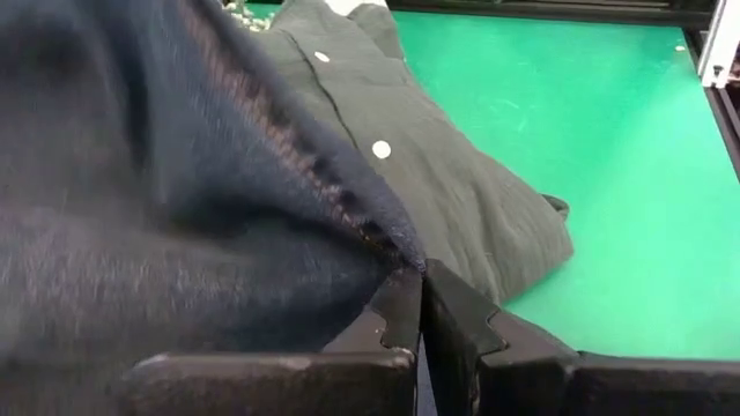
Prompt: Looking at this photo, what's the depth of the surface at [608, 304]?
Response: approx. 252 mm

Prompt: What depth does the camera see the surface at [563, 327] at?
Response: approx. 245 mm

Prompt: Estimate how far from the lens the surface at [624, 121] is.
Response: approx. 348 mm

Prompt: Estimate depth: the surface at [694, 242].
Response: approx. 275 mm

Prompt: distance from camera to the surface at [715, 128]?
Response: approx. 338 mm

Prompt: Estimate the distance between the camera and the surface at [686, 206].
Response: approx. 293 mm

